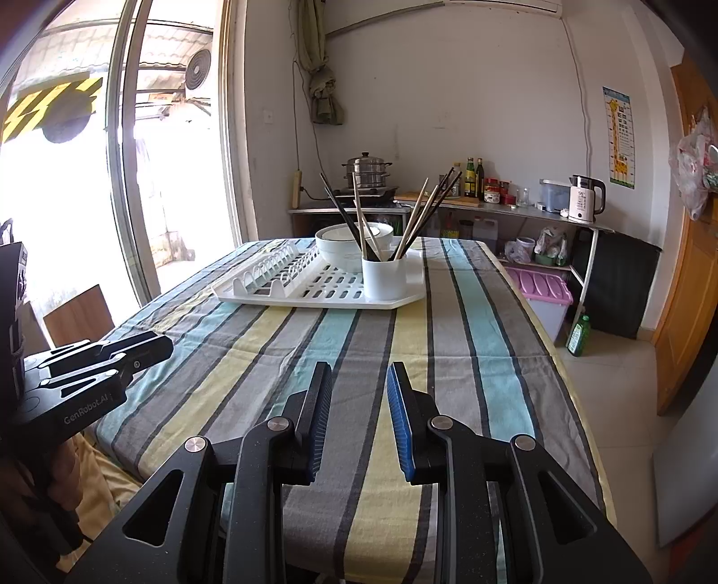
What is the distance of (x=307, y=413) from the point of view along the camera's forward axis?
0.280 ft

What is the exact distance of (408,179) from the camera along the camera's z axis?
5.553 ft

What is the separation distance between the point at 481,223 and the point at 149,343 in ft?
5.578

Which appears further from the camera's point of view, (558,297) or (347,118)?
(347,118)

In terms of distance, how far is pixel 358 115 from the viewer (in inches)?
63.21

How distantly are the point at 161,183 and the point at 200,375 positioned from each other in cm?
303.4

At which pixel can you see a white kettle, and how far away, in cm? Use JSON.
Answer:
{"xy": [583, 200], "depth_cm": 93.5}

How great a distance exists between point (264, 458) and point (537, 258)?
1.774 metres

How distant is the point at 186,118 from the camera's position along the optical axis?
6.858 feet

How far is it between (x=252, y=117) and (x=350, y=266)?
4.067ft

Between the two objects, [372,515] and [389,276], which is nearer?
[372,515]

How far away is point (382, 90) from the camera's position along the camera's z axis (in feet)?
4.812

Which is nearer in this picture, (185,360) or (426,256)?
(185,360)

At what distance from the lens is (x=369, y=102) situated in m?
1.535

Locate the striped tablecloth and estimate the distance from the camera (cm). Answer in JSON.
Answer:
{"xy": [448, 337], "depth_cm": 34.0}

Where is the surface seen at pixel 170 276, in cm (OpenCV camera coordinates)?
(-222.5, -29.1, 275.6)

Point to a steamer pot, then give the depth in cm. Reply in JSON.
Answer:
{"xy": [367, 169], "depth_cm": 147.4}

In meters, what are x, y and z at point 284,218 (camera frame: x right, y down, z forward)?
(-0.434, -0.497, 1.575)

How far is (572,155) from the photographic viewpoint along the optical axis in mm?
1150

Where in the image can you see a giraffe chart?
(620, 136)

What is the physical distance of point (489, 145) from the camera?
1.379 m

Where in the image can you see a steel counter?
[515,208]
